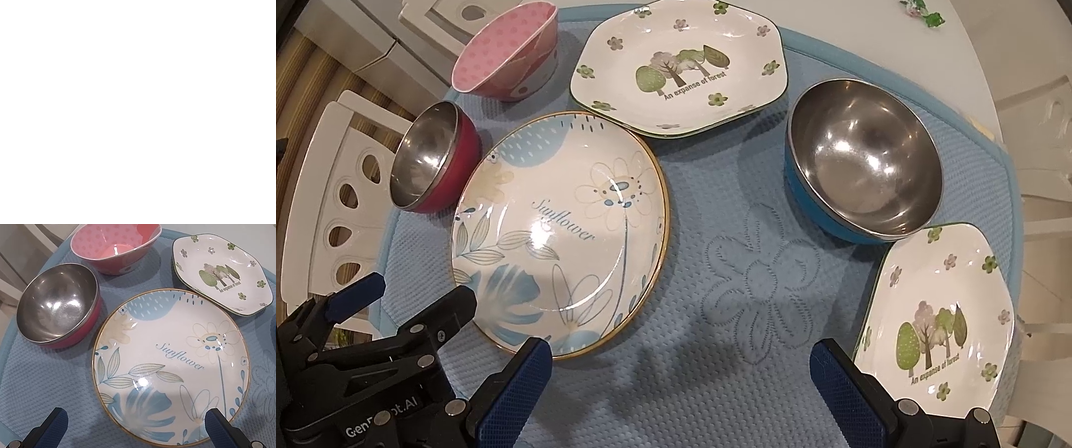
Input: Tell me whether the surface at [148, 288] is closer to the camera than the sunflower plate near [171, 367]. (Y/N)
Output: N.
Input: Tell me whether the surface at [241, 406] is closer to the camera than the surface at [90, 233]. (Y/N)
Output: Y.
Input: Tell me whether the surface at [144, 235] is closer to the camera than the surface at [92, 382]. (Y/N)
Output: N.
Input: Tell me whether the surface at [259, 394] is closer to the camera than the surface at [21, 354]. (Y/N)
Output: Y.
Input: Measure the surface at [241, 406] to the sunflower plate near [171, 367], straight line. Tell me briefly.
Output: 11.1 centimetres or so.
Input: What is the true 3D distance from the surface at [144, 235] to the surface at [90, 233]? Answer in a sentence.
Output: My estimate is 9.8 centimetres.
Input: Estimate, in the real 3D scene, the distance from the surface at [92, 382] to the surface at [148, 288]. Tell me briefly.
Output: Just about 17.3 centimetres.
